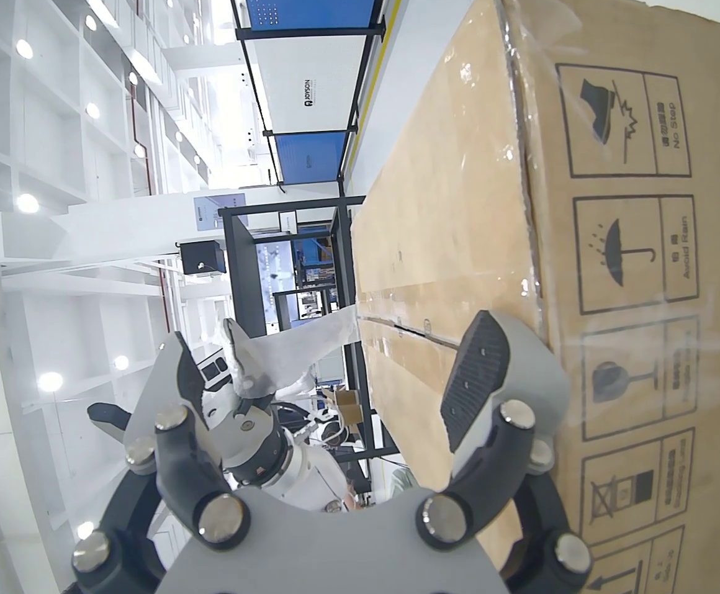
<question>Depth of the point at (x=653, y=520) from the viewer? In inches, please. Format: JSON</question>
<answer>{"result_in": 3.5}</answer>
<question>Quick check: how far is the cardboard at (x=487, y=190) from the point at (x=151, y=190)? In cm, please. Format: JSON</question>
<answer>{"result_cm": 538.1}</answer>
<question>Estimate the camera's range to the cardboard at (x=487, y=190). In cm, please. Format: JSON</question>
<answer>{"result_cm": 9.7}</answer>
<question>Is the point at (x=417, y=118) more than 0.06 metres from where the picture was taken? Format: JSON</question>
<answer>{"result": true}</answer>
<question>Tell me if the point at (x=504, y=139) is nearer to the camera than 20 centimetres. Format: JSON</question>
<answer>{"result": true}</answer>
